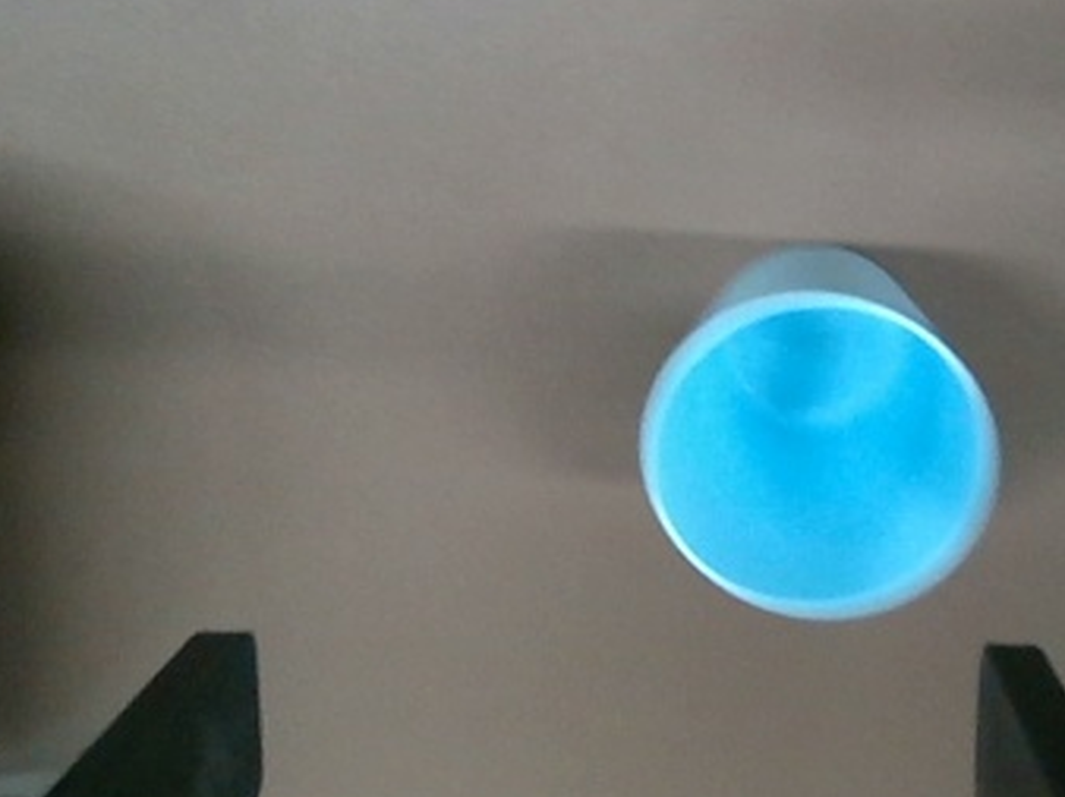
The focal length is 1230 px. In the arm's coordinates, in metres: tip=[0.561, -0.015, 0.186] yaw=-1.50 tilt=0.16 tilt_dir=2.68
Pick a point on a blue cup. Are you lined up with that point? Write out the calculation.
Blue cup: pixel (823, 455)
Going straight down, the gripper lands at: (713, 317)
Offset right in the picture ≈ 0.031 m
Offset up in the picture ≈ -0.037 m
Picture right, in the arm's axes = (cos(yaw), sin(yaw)) = (cos(-1.50), sin(-1.50)) = (0.071, -0.997)
Picture up, in the arm's axes = (-sin(yaw), cos(yaw)) = (0.997, 0.071)
Move = offset right × picture right + offset up × picture up = 0.031 × (0.071, -0.997) + (-0.037) × (0.997, 0.071) = (-0.035, -0.034) m
New position = tip + move = (0.561, -0.015) + (-0.035, -0.034) = (0.526, -0.049) m
Length of the move = √((-0.035)² + (-0.034)²) = 0.049 m
Lined up (within 0.02 m)? 0.049 ≥ 0.02, so no
